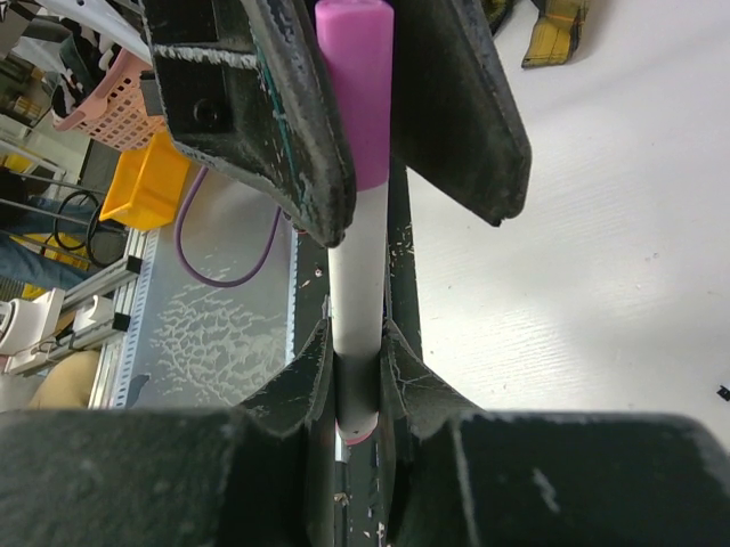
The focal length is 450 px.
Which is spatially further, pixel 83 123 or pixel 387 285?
pixel 83 123

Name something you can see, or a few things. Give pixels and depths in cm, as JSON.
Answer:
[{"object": "white pen barrel", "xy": [353, 318], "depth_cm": 10.2}]

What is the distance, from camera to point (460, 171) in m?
0.083

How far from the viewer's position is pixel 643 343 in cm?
29.5

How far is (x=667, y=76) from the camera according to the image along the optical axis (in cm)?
34.4

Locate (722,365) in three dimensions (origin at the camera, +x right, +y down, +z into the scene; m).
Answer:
(0.216, 0.055, 0.266)

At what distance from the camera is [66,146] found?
13.876 feet

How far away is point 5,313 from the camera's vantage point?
861 mm

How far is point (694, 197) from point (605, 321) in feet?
0.344

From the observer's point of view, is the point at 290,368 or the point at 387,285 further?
the point at 387,285

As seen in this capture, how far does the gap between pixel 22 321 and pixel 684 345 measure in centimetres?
104.1

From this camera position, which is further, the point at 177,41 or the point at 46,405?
the point at 46,405

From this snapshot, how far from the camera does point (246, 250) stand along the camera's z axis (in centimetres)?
60.5

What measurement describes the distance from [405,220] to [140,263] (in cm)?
54.5

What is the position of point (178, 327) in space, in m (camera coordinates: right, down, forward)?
(-0.269, 0.076, 0.642)

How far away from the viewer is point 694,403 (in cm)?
26.8

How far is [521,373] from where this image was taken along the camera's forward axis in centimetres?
33.7

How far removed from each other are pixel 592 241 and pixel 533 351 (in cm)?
9.6
